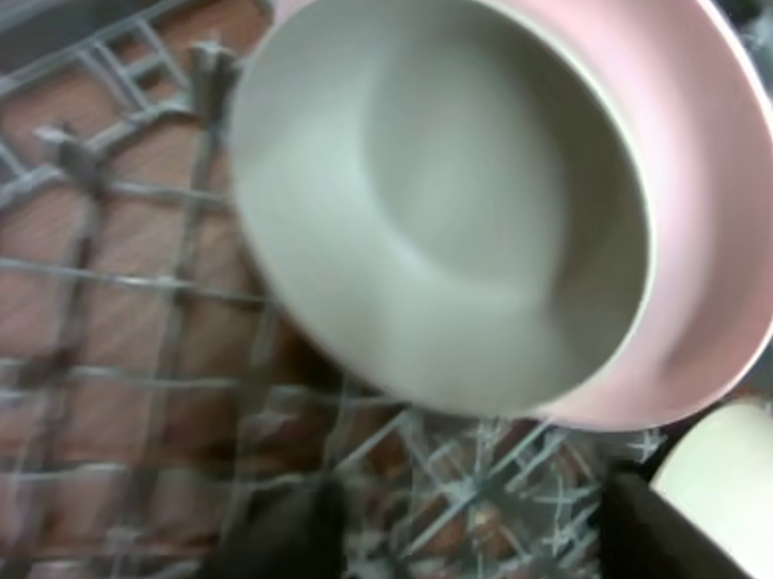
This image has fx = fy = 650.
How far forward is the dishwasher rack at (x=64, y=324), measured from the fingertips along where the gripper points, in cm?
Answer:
Approx. 15.6 centimetres.
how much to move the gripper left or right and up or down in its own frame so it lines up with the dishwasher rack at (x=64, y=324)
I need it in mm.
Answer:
Go 167 millimetres left and 56 millimetres down.
